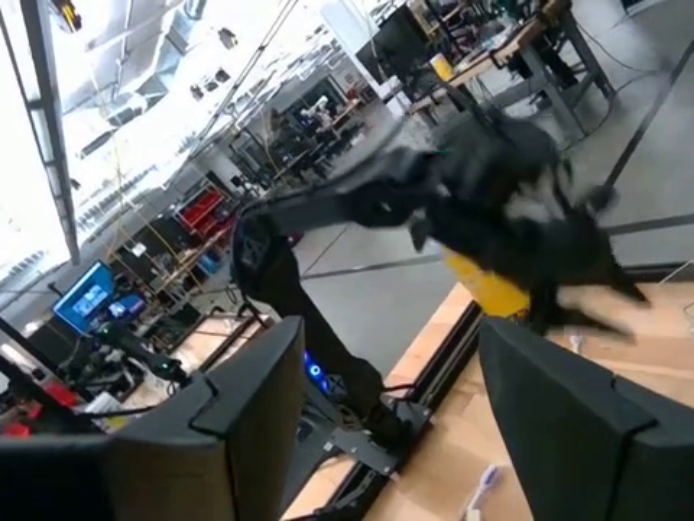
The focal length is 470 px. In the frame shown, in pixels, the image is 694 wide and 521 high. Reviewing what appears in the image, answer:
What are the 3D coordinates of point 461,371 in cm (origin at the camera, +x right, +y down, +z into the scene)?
(19.9, 19.1, 80.9)

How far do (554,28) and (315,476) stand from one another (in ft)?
11.002

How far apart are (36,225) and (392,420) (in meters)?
5.163

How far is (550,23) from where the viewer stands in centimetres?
298.5

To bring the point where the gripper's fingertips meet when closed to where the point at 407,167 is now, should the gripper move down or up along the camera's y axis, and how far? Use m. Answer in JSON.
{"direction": "up", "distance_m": 0.105}

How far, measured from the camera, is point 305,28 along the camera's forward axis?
206.96 inches

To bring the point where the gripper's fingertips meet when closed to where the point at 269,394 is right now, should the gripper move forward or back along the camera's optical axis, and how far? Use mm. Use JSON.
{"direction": "back", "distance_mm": 34}

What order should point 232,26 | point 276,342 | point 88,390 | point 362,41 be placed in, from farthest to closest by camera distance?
point 232,26 > point 362,41 > point 88,390 > point 276,342

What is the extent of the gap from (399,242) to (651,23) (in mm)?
2849

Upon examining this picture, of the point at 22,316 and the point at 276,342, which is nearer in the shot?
the point at 276,342

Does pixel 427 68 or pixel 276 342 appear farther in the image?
pixel 427 68

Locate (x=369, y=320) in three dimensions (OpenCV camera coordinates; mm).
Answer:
(160, 424, 3335)

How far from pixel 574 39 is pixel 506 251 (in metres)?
3.460

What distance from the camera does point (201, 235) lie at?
208.25 inches

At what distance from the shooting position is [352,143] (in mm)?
5471

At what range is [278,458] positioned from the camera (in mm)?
83

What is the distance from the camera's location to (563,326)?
412mm

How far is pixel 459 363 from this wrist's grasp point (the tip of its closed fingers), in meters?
0.744

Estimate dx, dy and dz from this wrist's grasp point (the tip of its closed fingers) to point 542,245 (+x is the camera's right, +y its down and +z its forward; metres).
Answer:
(0.158, -0.031, 0.295)

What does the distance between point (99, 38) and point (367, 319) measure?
10.608ft

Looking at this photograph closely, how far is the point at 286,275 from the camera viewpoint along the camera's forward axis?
0.626 meters

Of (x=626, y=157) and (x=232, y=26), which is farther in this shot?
(x=232, y=26)

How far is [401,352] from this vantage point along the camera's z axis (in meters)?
2.707

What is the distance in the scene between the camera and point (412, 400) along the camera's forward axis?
80.7 cm

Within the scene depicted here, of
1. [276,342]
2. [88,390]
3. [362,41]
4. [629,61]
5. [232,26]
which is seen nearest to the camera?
[276,342]

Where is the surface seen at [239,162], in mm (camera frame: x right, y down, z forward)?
(-1225, -1113, 5358)

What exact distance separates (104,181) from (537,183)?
5.371m
